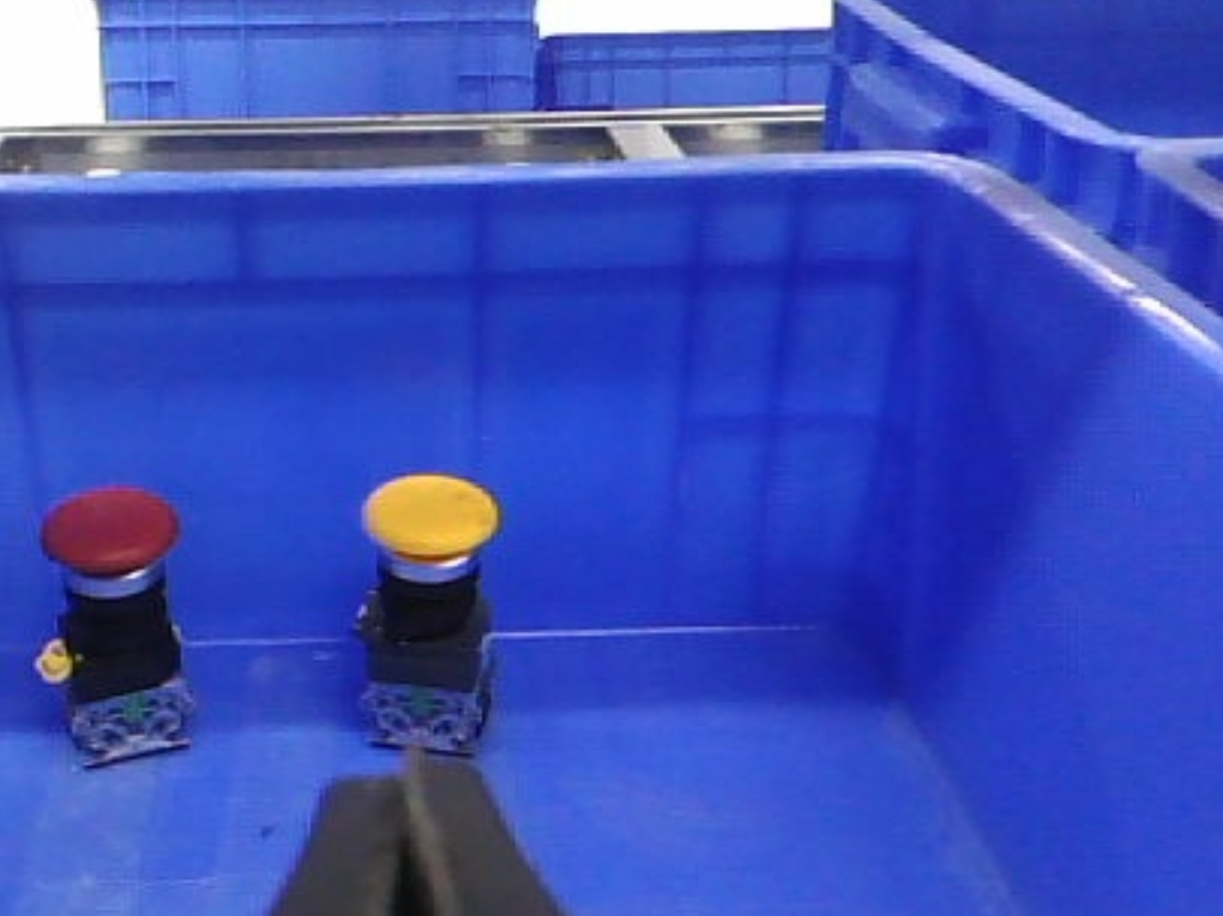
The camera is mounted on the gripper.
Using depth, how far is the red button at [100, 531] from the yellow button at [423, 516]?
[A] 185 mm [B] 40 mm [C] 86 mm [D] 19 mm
C
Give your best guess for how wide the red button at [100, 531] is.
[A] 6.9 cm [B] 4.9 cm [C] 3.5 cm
C
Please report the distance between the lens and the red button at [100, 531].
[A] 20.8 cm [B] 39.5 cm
B
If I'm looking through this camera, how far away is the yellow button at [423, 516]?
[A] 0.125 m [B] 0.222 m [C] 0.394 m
C
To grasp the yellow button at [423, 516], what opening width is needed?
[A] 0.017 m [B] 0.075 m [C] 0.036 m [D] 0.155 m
C
